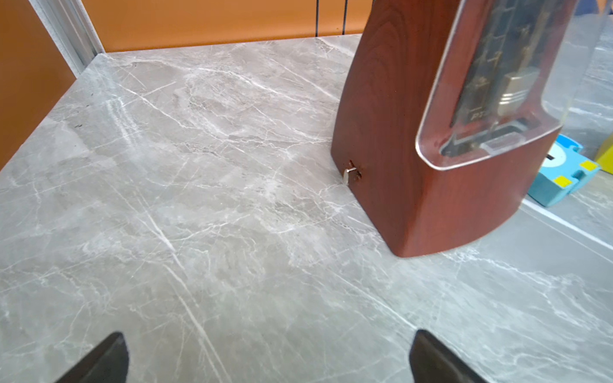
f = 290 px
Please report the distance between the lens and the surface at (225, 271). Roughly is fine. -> around 7 in
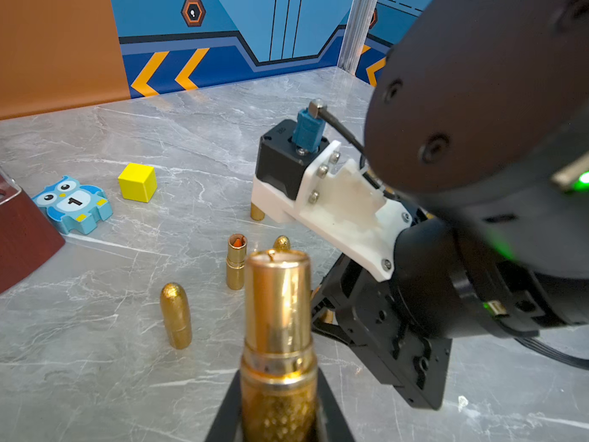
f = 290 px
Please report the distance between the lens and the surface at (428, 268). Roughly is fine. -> around 5 in
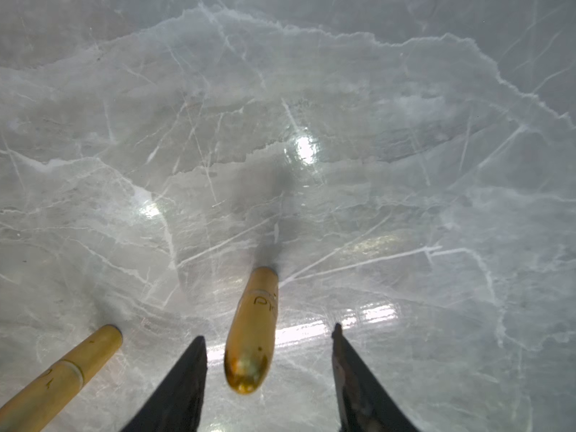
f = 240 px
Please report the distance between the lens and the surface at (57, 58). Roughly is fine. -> around 5 in
